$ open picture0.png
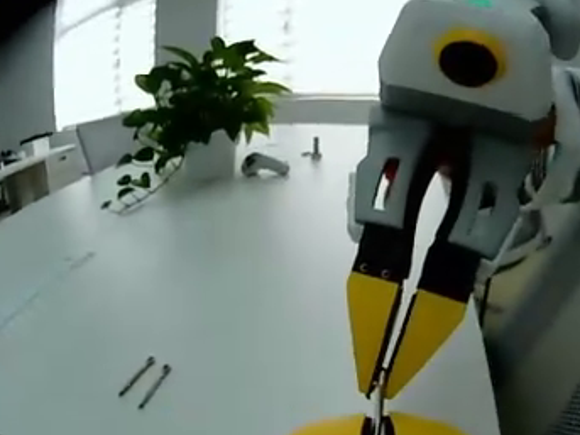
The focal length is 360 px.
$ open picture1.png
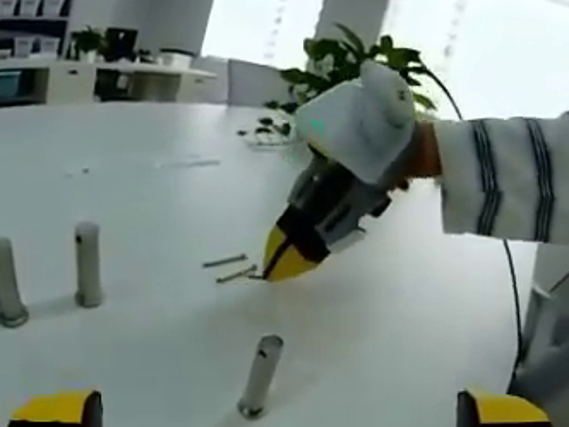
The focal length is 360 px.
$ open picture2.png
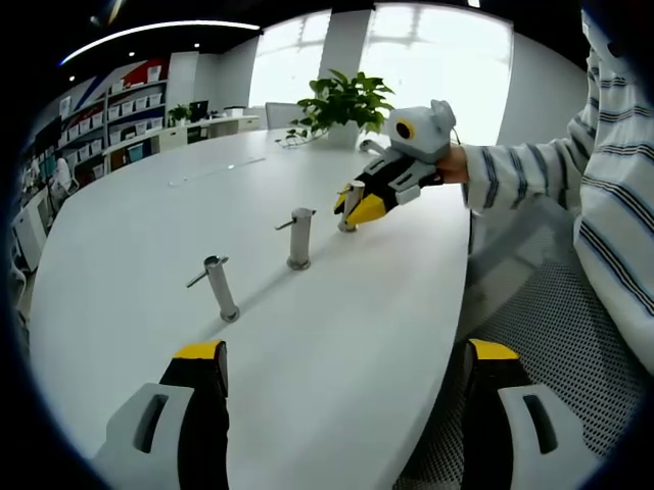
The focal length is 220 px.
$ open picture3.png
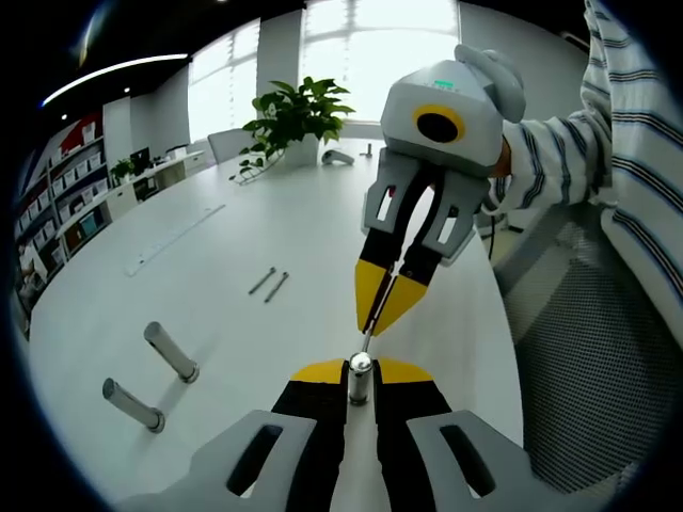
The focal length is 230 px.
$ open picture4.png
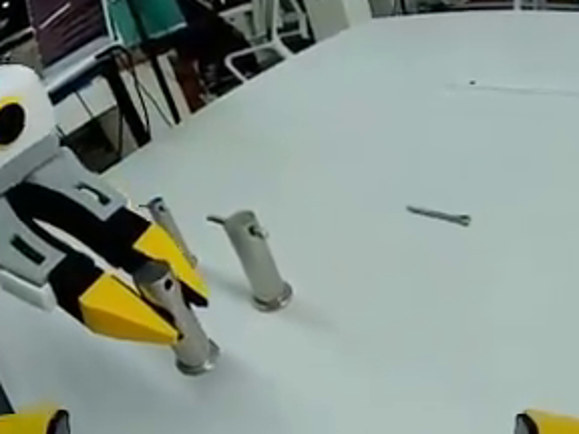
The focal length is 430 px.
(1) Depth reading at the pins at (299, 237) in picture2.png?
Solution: The camera sees the pins at (299, 237) in picture2.png at a depth of 8 inches.
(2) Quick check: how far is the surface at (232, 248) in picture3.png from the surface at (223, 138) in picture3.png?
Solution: Measured point to point, the surface at (232, 248) in picture3.png and the surface at (223, 138) in picture3.png are 46 inches apart.
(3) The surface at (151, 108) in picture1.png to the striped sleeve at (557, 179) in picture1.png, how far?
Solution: Between the surface at (151, 108) in picture1.png and the striped sleeve at (557, 179) in picture1.png, the distance is 42 inches.
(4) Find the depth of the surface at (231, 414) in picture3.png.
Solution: The camera is separated from the surface at (231, 414) in picture3.png by 5 inches.
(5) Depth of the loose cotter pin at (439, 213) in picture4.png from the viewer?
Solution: The camera sees the loose cotter pin at (439, 213) in picture4.png at a depth of 12 inches.
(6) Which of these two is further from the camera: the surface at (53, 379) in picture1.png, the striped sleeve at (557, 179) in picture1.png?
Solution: In terms of distance to the camera, between the surface at (53, 379) in picture1.png and the striped sleeve at (557, 179) in picture1.png the larger belongs to the striped sleeve at (557, 179) in picture1.png.
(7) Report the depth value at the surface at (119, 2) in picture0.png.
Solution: From where the picture was taken, the surface at (119, 2) in picture0.png is about 109 inches away.
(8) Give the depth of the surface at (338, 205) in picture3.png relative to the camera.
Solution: The range from the camera to the surface at (338, 205) in picture3.png is 18 inches.
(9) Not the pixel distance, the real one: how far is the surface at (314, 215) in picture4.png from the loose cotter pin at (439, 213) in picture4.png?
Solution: The surface at (314, 215) in picture4.png and the loose cotter pin at (439, 213) in picture4.png sit about 4 inches from each other.
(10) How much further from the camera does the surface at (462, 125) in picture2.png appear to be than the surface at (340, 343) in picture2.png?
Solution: Along the depth axis, the surface at (462, 125) in picture2.png lies beyond the surface at (340, 343) in picture2.png by 64 inches.
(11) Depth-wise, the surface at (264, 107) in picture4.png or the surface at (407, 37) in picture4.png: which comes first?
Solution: Depth-wise, of the surface at (264, 107) in picture4.png and the surface at (407, 37) in picture4.png, the nearer is the surface at (264, 107) in picture4.png.
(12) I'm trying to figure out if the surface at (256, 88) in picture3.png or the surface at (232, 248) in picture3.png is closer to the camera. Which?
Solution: Looking at the surface at (256, 88) in picture3.png and the surface at (232, 248) in picture3.png, the camera sits closer to the surface at (232, 248) in picture3.png.
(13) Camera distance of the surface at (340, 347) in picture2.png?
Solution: The range from the camera to the surface at (340, 347) in picture2.png is 7 inches.
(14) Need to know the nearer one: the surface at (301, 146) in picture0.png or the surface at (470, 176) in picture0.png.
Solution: Of the surface at (301, 146) in picture0.png and the surface at (470, 176) in picture0.png, the shallower in depth is the surface at (470, 176) in picture0.png.
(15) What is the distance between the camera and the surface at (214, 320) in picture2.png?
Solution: The surface at (214, 320) in picture2.png lies at roughly 6 inches from the camera.
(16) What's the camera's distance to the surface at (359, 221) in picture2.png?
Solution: Measured from the camera, the surface at (359, 221) in picture2.png is 10 inches away.
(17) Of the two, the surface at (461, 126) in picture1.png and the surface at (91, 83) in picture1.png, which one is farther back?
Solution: As for the surface at (461, 126) in picture1.png and the surface at (91, 83) in picture1.png, the farther away is the surface at (91, 83) in picture1.png.
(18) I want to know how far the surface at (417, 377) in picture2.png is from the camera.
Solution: The distance from the camera to the surface at (417, 377) in picture2.png is 6 inches.
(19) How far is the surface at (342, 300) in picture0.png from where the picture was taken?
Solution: From the lens, the surface at (342, 300) in picture0.png is about 15 inches away.
